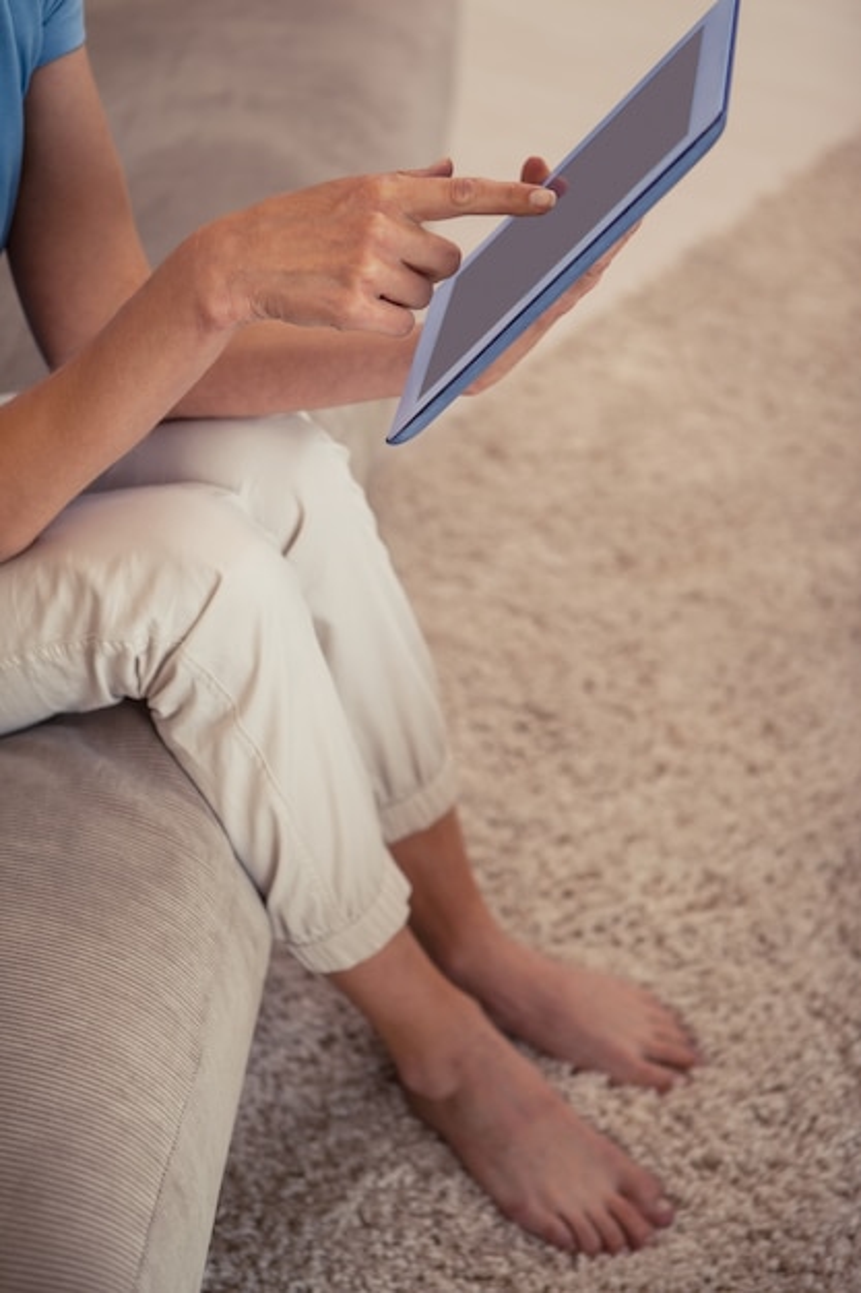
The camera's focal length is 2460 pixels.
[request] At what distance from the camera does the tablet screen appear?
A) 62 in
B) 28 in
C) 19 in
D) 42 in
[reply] D) 42 in
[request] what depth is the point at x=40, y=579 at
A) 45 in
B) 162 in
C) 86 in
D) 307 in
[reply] A) 45 in
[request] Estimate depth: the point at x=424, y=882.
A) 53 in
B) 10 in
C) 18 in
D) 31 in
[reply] A) 53 in
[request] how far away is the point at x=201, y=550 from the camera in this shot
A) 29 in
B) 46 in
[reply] B) 46 in
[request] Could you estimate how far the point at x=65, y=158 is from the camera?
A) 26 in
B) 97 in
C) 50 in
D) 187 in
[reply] C) 50 in
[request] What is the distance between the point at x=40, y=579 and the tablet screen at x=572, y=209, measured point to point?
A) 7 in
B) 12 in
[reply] B) 12 in
